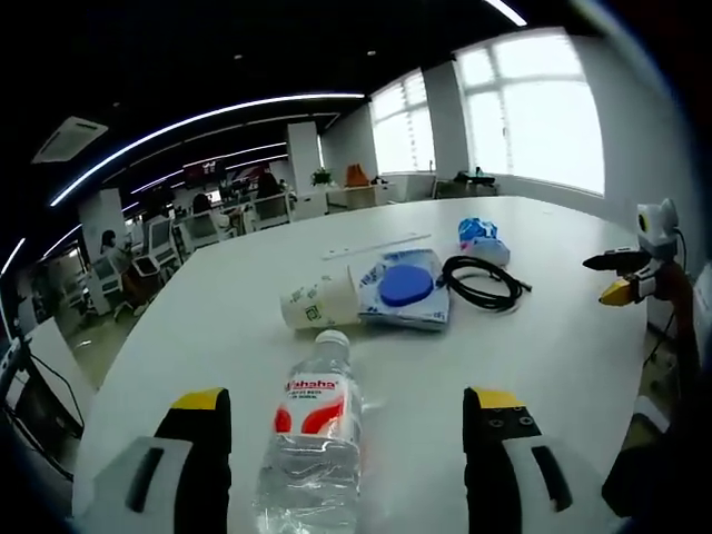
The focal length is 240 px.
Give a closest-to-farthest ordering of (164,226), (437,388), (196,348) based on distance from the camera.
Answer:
(437,388)
(196,348)
(164,226)

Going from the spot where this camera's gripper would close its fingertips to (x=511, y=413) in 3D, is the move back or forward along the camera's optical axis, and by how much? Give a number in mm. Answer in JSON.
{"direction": "back", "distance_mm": 57}

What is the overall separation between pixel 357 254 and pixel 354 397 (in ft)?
1.362

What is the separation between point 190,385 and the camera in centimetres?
20.8

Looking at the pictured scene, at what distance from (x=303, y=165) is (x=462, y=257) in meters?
5.617

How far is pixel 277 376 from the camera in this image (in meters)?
0.223

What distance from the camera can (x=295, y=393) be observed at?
135 mm

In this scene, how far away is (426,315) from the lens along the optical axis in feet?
0.854

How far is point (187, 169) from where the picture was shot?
4051mm

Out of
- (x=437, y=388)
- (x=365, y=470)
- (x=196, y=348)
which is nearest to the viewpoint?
(x=365, y=470)

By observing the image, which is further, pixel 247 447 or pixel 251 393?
pixel 251 393

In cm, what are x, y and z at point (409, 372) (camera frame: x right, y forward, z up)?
(5.7, 21.0, -9.0)

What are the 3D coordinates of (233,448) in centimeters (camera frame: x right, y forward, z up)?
(-10.1, 14.2, -14.5)

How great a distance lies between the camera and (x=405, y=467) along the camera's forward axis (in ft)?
0.403

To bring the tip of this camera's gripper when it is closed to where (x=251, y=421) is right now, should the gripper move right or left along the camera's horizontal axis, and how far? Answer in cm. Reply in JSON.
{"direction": "left", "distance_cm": 8.8}

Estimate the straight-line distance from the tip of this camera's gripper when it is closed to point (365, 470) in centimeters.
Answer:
8.6

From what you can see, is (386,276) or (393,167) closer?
(386,276)

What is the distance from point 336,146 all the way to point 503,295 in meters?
6.244

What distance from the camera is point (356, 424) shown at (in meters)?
0.124

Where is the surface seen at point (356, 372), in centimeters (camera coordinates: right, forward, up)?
(0.5, 22.0, -9.2)

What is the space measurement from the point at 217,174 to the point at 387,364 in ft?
19.370

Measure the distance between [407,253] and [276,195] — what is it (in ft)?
9.569

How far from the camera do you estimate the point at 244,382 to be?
0.216 meters

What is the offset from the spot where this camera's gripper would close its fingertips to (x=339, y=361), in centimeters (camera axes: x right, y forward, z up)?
(-0.6, 4.7, -1.2)

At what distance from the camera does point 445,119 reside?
2502 millimetres

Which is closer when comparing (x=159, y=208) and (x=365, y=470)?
(x=365, y=470)

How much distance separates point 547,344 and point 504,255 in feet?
0.763
